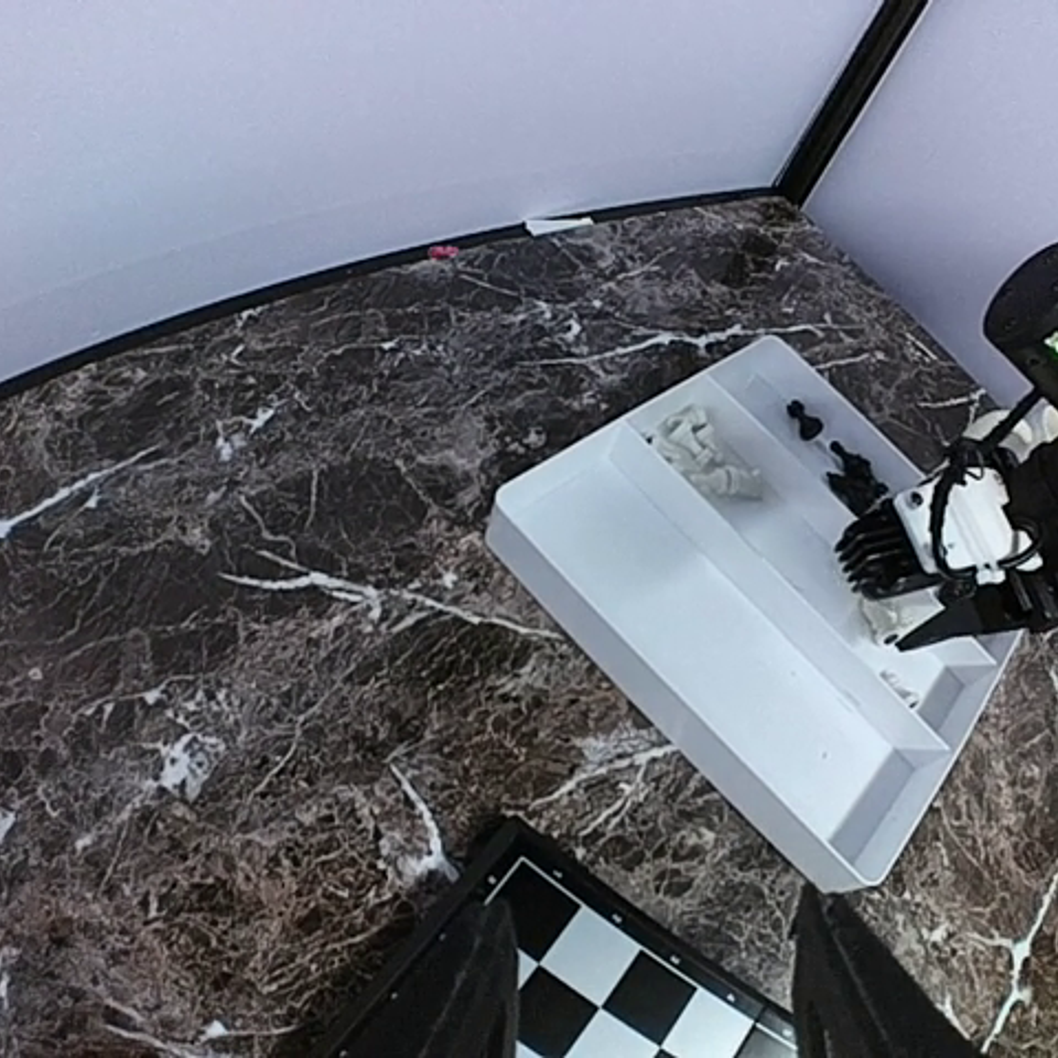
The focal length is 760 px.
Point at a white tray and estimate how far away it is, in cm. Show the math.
Location: (713, 607)
Opposite edges: (616, 421), (950, 766)
Size in pixels = √((950 - 616)² + (766 - 421)²) = 480 px
Physical size ≈ 26.5 cm
Depth = focal length × physical size / size in pixels = 760 × 26.5 / 480 = 42.0 cm
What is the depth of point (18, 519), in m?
0.293
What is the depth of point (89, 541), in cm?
30.4
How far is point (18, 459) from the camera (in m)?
0.307
